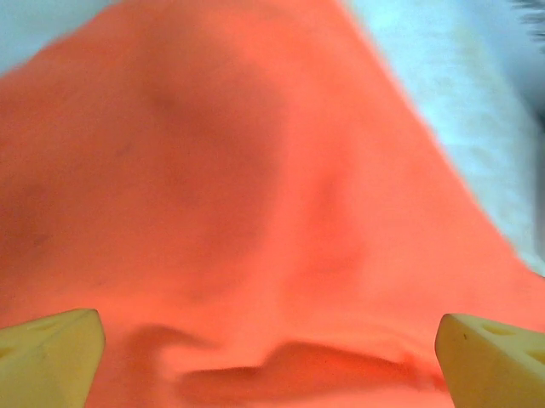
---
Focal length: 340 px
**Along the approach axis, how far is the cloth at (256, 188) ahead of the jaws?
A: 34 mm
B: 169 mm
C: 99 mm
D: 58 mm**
C

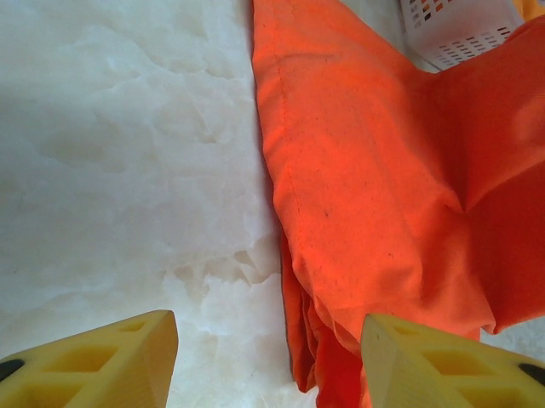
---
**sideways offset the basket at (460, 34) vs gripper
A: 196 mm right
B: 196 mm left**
A

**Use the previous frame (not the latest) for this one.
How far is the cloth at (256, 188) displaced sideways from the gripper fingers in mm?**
7 mm left

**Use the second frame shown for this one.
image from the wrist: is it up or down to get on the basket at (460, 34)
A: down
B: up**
B

